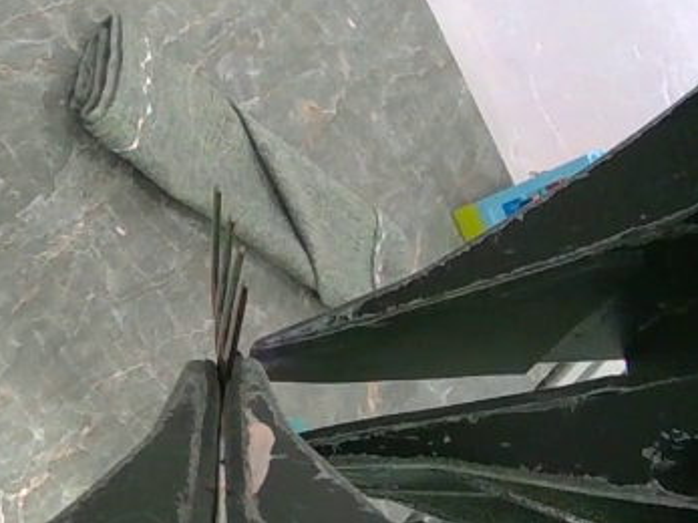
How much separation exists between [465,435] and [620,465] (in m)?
0.024

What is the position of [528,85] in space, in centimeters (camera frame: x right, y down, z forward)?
(16.2, -16.3, 83.3)

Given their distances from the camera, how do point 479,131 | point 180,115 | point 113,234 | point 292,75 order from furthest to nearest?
point 479,131 → point 292,75 → point 180,115 → point 113,234

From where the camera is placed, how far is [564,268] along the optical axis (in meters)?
0.140

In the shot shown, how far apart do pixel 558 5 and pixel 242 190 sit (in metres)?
0.433

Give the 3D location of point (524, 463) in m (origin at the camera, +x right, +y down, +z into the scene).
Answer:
(0.025, 0.030, 0.131)

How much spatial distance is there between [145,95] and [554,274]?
0.344 m

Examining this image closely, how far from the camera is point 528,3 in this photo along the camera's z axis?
81.5cm

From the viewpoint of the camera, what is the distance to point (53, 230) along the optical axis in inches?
16.08

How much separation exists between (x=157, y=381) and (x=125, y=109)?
13.7 centimetres

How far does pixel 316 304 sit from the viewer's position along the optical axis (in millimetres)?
546

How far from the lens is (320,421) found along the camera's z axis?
0.506m

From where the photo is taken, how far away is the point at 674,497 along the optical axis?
0.118m

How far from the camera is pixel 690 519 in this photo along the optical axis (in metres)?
0.121

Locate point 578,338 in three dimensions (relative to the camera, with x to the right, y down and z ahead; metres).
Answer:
(0.042, 0.014, 0.168)

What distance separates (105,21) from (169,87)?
5.2cm

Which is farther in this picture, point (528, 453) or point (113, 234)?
point (113, 234)

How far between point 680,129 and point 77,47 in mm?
398

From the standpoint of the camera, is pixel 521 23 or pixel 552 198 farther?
pixel 521 23

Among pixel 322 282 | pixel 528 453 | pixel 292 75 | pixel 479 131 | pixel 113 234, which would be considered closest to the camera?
pixel 528 453

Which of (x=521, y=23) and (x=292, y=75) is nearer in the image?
(x=292, y=75)

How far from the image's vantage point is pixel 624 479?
122 millimetres

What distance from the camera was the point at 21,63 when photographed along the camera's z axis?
42.8 centimetres
